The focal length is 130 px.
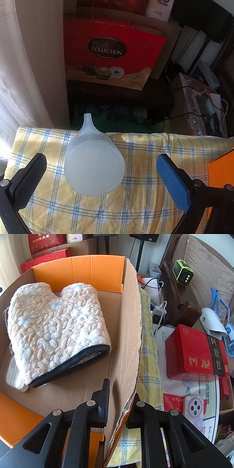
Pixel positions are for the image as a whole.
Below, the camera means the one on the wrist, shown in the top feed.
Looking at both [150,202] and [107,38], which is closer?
[150,202]

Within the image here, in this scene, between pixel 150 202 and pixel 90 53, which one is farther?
pixel 90 53

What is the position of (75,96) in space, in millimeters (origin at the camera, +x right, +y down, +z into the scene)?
(-146, -75, 460)

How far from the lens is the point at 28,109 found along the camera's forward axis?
0.175 metres

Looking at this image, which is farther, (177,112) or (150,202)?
(177,112)

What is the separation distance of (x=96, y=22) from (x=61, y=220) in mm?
411

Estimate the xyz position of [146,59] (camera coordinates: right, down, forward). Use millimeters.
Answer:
(96, -183, 390)

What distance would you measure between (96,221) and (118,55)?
0.408 m

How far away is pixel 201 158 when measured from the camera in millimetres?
197

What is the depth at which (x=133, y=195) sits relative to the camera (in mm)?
147

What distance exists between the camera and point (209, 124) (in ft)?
1.612

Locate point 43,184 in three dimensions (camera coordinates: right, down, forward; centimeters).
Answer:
(-8.8, 8.3, 13.0)

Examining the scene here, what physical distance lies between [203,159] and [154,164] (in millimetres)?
109

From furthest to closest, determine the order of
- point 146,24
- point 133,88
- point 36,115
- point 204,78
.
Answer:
point 204,78, point 133,88, point 146,24, point 36,115

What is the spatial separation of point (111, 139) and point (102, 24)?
0.297 m

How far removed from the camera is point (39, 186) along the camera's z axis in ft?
0.418

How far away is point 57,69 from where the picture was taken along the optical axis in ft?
0.849

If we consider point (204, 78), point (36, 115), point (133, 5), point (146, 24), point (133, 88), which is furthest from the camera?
point (204, 78)

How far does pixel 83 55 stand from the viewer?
377 mm

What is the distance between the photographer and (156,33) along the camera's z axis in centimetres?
32.0

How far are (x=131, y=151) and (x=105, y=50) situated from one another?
1.029 feet

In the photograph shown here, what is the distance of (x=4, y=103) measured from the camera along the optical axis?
161mm

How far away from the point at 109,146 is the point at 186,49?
3.012 feet
